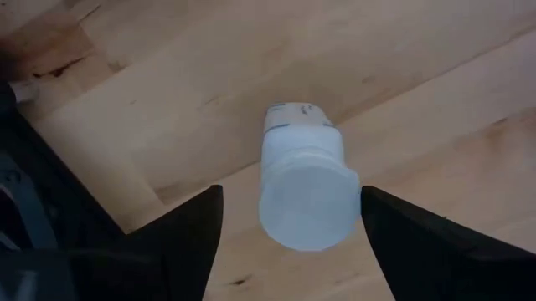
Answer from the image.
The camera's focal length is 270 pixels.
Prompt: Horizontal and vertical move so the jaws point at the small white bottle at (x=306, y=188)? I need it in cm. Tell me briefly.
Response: 0.3 cm to the right and 0.8 cm up.

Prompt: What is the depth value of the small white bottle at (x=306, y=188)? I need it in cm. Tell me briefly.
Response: Estimated at 10.1 cm.

